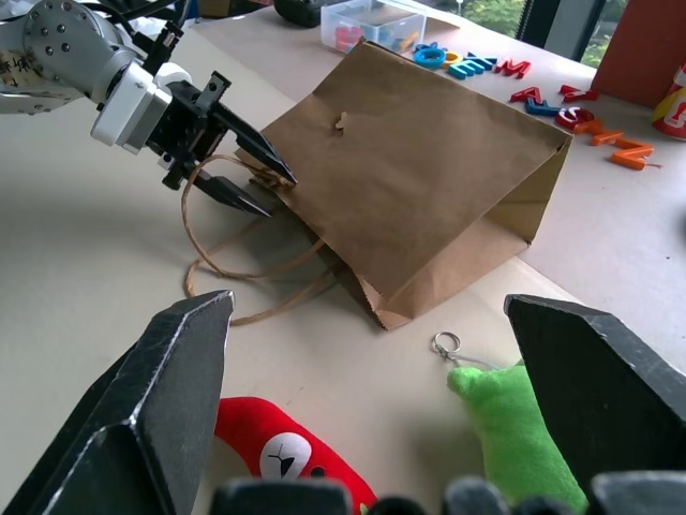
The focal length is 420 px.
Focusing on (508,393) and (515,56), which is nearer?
(508,393)

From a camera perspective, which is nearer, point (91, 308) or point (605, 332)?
point (605, 332)

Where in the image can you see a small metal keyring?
(446,346)

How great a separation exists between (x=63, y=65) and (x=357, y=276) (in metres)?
0.24

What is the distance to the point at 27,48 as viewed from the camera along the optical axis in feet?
0.91

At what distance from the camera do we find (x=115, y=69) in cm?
27.9

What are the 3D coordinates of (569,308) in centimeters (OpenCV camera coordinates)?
(4.5, 1.0, 8.3)

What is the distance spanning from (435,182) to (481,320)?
0.325ft

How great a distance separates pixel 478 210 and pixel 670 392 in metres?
0.23

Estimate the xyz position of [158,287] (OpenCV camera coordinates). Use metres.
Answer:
(-0.136, 0.021, 0.317)

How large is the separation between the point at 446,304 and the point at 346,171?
0.13 meters

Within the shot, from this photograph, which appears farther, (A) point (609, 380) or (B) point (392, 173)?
(B) point (392, 173)

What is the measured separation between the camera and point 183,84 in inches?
12.17

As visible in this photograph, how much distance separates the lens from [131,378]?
0.207 feet

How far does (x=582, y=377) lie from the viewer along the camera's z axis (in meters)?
0.07

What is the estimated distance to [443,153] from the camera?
0.988ft

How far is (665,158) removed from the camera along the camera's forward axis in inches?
17.21

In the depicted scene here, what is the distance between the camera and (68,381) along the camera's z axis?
26.3 cm
